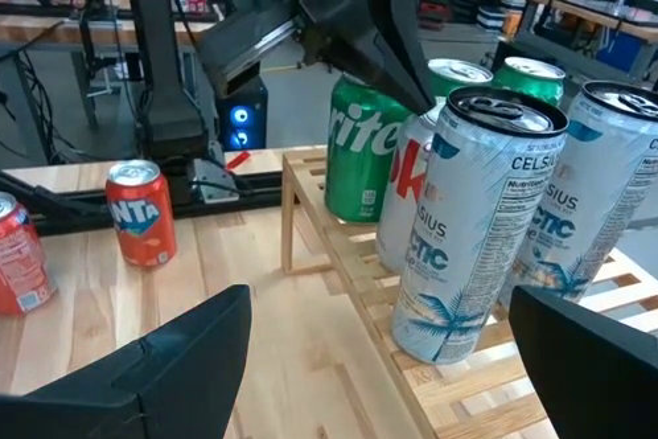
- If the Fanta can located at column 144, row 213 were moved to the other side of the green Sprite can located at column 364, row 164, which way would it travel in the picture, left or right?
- right
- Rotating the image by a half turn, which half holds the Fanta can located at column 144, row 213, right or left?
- right
